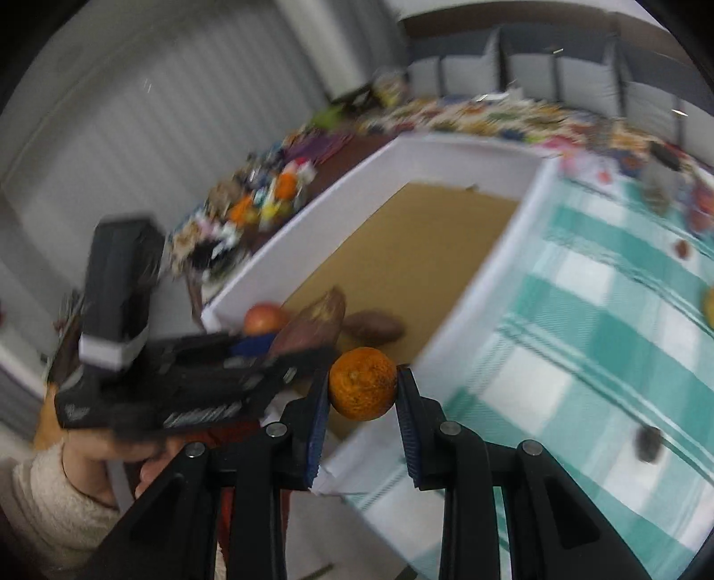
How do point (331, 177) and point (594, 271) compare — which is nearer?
point (594, 271)

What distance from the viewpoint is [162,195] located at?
80.94 inches

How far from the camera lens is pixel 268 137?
241.3 centimetres

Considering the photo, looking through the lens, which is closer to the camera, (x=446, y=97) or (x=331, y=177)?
(x=331, y=177)

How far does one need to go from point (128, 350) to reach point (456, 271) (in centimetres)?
35.7

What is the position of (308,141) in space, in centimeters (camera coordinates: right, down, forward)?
(-27.9, -86.2, 123.4)

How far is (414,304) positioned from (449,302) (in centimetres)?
4.6

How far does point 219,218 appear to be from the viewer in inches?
36.82

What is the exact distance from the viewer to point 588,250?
0.933ft

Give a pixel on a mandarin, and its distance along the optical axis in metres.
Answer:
[363, 384], 0.107 metres

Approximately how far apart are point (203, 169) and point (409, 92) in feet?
6.965

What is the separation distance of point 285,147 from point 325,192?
1065mm

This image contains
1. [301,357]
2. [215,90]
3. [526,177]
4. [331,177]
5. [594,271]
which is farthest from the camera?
[215,90]

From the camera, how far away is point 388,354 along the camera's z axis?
0.322 m

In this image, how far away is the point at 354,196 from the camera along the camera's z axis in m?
0.455

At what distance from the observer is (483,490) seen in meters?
0.050

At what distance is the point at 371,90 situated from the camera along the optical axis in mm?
1228

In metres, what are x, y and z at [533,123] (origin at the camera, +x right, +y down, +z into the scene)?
(0.614, -0.655, 0.677)
